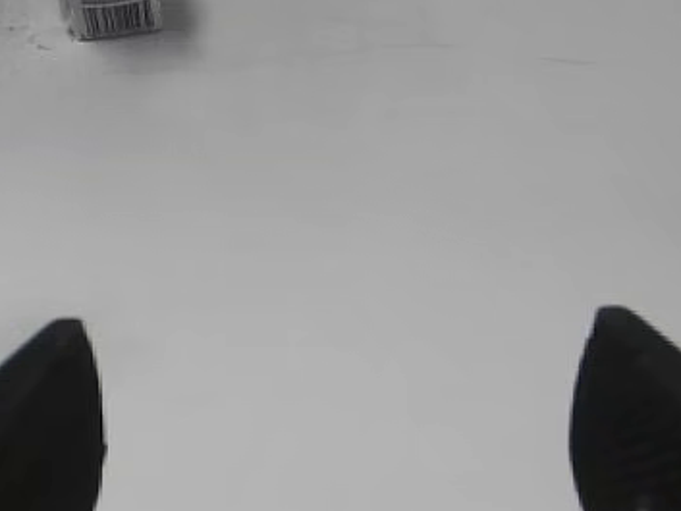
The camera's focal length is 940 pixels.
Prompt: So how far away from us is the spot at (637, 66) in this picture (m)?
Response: Along the camera's viewing axis, the spot at (637, 66) is 0.45m out.

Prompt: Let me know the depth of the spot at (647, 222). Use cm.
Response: Relative to the camera, the spot at (647, 222) sits at a depth of 40cm.

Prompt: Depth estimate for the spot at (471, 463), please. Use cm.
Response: The spot at (471, 463) has a depth from the camera of 33cm.

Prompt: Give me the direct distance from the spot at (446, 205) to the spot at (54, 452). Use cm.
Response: The direct distance between the spot at (446, 205) and the spot at (54, 452) works out to 30cm.

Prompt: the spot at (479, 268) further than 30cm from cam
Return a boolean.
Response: true

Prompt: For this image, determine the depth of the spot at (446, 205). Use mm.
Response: The spot at (446, 205) lies at roughly 394mm from the camera.

